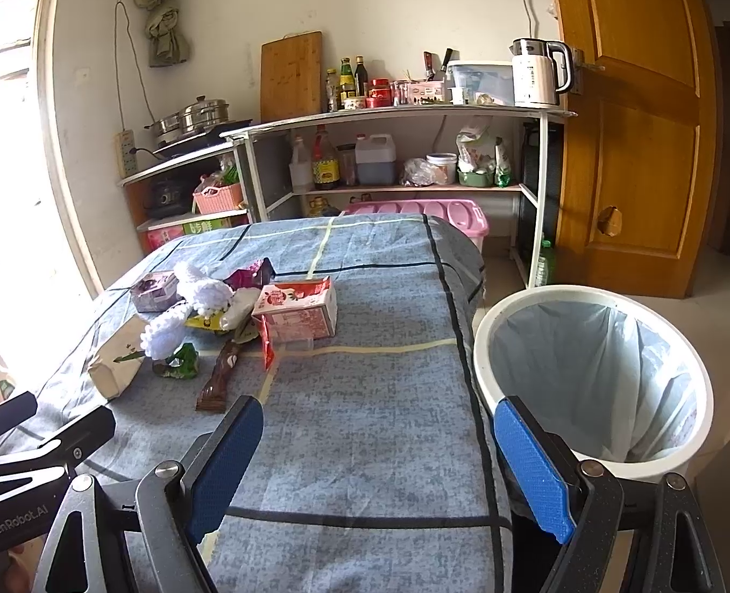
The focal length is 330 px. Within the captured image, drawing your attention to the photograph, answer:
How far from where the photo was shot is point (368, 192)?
140.9 cm

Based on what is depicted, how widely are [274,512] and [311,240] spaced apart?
0.420m

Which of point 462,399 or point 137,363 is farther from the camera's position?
point 137,363

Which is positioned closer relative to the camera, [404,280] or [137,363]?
[137,363]

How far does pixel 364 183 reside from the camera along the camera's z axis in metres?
1.352

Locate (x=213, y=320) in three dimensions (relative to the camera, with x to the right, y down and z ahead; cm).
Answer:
(-15.4, 2.2, 31.0)

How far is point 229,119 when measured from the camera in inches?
54.69

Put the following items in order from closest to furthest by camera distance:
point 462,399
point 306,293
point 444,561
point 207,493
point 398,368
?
point 207,493, point 444,561, point 462,399, point 398,368, point 306,293

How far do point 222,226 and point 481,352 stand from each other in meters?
1.329

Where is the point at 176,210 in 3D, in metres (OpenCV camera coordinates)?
(-0.868, -0.405, 1.316)

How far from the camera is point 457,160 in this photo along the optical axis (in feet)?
4.096

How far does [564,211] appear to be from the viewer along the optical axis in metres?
1.065

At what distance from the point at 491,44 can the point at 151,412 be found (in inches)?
63.80

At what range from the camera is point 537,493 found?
0.068 m

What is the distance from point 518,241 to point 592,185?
0.476 metres

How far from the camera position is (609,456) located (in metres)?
0.276

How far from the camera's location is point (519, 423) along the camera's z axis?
0.290 ft

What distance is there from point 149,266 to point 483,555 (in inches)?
26.23

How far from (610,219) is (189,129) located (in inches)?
69.64

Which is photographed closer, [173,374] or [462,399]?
[462,399]

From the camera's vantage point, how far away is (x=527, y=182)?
3.855 feet

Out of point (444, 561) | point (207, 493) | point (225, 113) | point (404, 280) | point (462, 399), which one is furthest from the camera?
point (225, 113)

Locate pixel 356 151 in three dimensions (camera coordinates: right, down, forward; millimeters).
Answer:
(-39, -601, 1279)
